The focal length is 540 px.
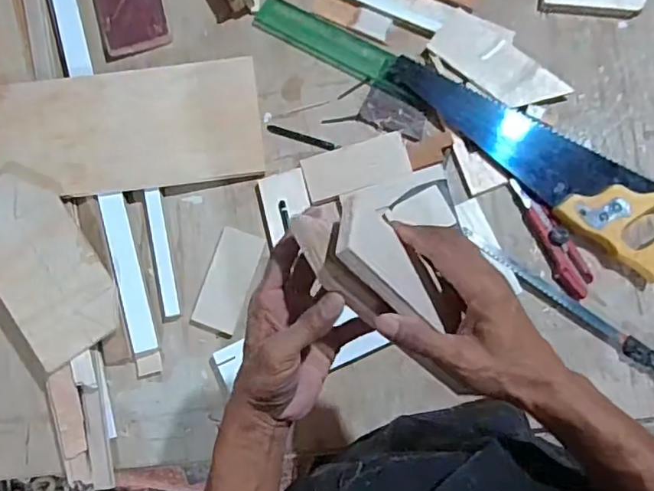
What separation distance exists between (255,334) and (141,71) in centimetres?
49.1

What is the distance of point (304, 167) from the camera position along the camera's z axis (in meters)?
0.73

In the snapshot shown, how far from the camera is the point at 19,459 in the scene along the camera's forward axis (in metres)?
0.67

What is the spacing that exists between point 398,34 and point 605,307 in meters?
0.43

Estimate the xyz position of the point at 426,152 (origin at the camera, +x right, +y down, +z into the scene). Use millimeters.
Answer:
(121, -112, 738)

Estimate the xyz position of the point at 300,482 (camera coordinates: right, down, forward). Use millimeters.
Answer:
(-26, 227, 494)

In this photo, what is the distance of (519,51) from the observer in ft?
2.46

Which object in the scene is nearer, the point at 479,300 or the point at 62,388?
the point at 479,300

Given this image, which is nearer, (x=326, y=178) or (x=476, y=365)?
(x=476, y=365)

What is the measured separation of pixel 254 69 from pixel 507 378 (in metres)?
0.56

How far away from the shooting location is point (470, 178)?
0.73 m

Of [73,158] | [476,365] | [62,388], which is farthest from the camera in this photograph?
[73,158]

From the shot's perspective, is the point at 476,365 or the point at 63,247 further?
the point at 63,247

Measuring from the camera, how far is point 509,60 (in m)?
0.75

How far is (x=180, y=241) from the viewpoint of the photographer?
72.4cm

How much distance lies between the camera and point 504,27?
0.78 meters

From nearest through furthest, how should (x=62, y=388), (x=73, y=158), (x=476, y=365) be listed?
1. (x=476, y=365)
2. (x=62, y=388)
3. (x=73, y=158)

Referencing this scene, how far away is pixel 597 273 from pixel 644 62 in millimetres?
273

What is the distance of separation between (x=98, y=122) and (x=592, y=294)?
66.5cm

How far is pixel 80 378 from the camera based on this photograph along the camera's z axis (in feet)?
2.13

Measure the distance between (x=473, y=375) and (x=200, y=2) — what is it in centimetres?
65.7

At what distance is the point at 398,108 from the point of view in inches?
29.57

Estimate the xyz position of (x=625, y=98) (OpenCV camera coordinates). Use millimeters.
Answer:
(364, -175, 759)
